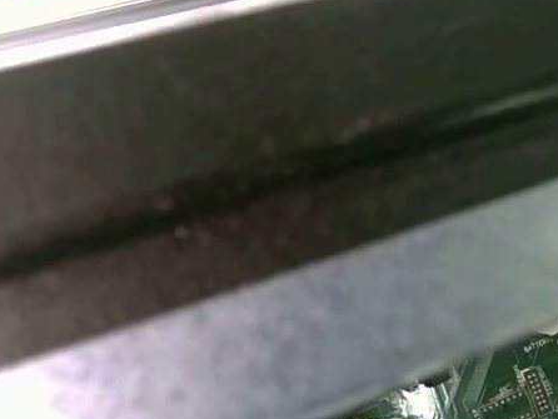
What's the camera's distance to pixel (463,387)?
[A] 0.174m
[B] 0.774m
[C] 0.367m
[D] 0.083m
A
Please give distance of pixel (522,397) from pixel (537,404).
0.006m
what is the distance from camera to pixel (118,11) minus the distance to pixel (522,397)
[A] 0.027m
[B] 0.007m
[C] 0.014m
A
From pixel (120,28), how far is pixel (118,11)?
0.007m
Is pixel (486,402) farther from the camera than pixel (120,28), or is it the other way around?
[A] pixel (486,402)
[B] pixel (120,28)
B
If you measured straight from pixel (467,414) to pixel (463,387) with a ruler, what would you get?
0.009m
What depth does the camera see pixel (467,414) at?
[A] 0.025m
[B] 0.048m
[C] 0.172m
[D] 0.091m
C
